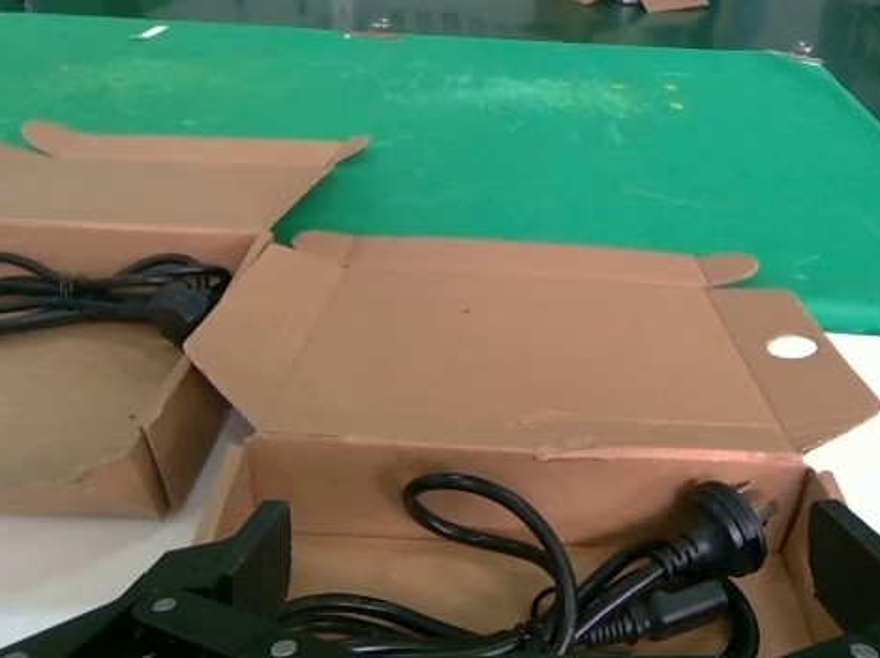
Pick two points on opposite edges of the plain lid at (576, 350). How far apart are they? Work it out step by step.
Physical size ≈ 31.9 cm
Endpoints: (198, 330), (847, 366)
Apparent size = √((847 − 198)² + (366 − 330)²) = 650 px
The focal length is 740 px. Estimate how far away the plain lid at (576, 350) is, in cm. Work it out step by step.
Distance = focal length × physical size ÷ apparent size = 740 × 31.9 ÷ 650 = 36.3 cm
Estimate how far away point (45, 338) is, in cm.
43.3
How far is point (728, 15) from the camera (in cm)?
339.0
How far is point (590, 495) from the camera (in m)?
0.315
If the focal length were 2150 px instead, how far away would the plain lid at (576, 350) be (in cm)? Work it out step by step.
Distance = focal length × physical size ÷ apparent size = 2150 × 31.9 ÷ 650 = 105.5 cm
